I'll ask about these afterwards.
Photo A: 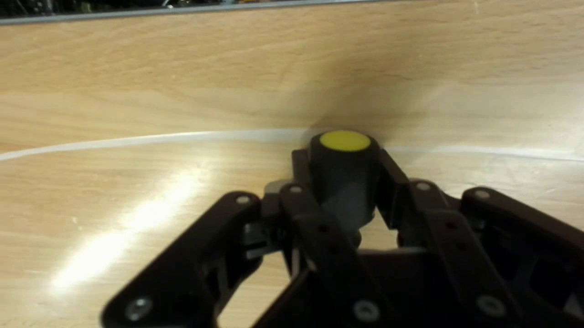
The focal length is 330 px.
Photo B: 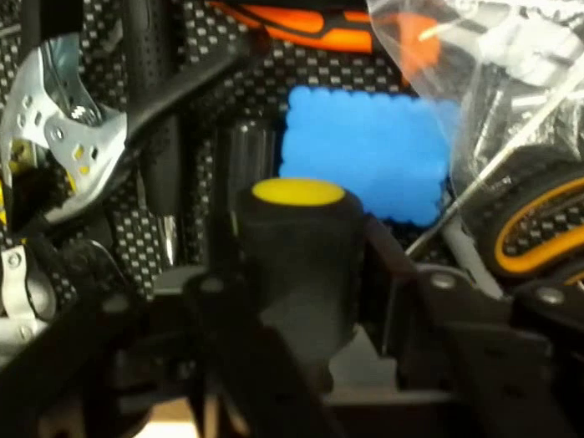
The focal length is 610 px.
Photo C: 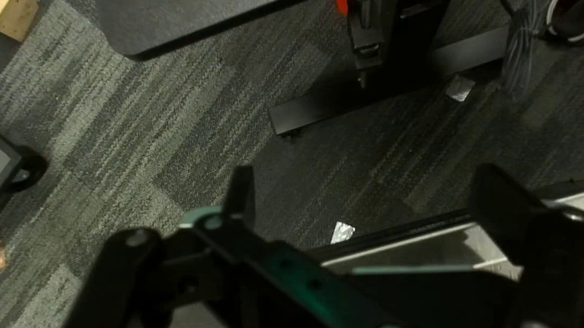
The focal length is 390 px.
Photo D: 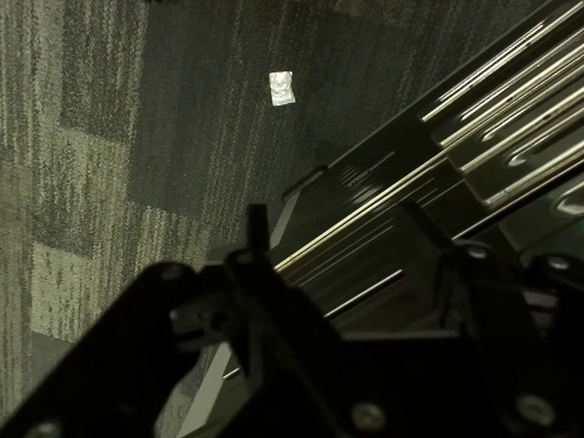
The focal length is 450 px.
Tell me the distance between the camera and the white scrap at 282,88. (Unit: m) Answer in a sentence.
In camera coordinates, the white scrap at 282,88 has a depth of 0.90 metres.

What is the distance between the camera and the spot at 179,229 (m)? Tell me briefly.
The scene depth at the spot at 179,229 is 1.04 metres.

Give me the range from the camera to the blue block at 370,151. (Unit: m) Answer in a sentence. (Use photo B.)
Relative to the camera, the blue block at 370,151 sits at a depth of 0.24 metres.

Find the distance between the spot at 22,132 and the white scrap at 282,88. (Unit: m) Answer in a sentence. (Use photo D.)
The spot at 22,132 and the white scrap at 282,88 are 0.64 metres apart.

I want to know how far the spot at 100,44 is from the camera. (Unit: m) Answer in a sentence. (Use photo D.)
The camera sees the spot at 100,44 at a depth of 0.93 metres.

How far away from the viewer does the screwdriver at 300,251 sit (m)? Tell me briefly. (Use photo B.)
The screwdriver at 300,251 sits 0.14 metres from the camera.

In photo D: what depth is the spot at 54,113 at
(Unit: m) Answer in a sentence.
The photo places the spot at 54,113 at a depth of 1.01 metres.

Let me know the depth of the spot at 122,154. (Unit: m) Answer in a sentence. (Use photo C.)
The distance between the camera and the spot at 122,154 comes out to 1.10 metres.

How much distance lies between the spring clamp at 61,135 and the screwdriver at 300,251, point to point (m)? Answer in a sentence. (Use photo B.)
The spring clamp at 61,135 and the screwdriver at 300,251 are 0.15 metres apart.

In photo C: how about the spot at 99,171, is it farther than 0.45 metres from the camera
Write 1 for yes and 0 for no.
1

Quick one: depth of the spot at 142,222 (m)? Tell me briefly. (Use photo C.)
The scene depth at the spot at 142,222 is 1.06 metres.

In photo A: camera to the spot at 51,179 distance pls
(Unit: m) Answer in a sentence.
Measured from the camera, the spot at 51,179 is 0.21 metres away.

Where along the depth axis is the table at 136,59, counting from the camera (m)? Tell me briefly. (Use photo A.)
The table at 136,59 is at a depth of 0.18 metres.

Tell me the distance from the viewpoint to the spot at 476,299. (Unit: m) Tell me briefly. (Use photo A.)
The scene depth at the spot at 476,299 is 0.07 metres.

